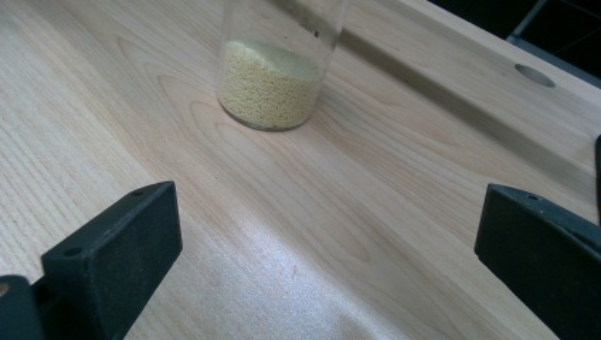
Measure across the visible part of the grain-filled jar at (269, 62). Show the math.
Physical size ~ 5.5 cm
Opposite edges: (220, 60), (327, 66)
Size in pixels = sqrt((327 - 220)**2 + (66 - 60)**2) = 107 px
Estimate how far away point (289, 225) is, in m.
0.13
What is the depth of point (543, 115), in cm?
28.7
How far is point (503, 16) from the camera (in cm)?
162.6
